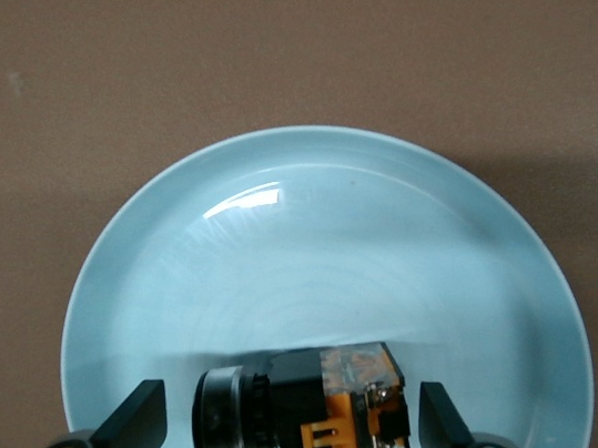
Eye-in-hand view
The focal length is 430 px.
Along the camera's viewing axis, pixel <297, 255> is 15.5 cm out.
As the crow flies, the blue plate at <295, 238> to the orange switch at <304, 423> is 6.1 cm.
Between pixel <446, 191> and pixel <100, 59>, the more distant from the lens is pixel <100, 59>.
The orange switch at <304, 423> lies at roughly 12.9 cm from the camera.
